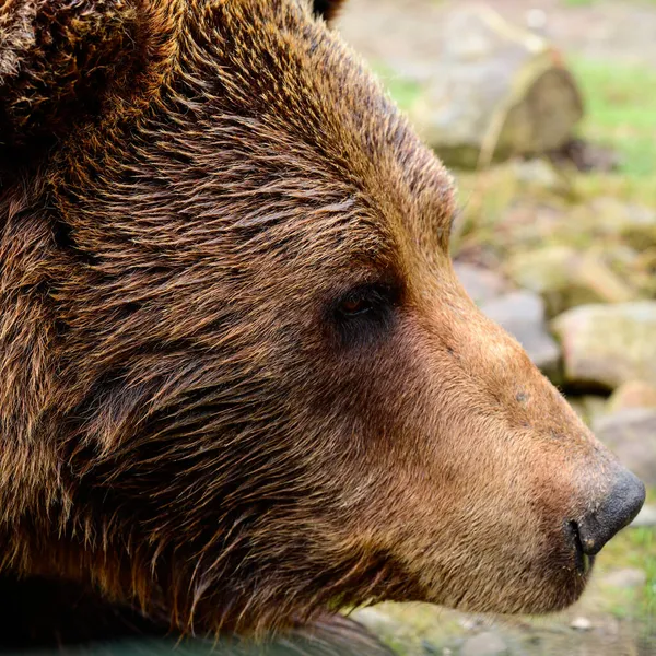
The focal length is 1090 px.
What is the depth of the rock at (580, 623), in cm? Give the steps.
Edges: (569, 623), (592, 623)
Real size ≈ 8.5 cm
Size in the image = 592 - 569 = 23 px
Distance = focal length * real size / size in the image = 1090 * 8.5 / 23 = 402.8 cm
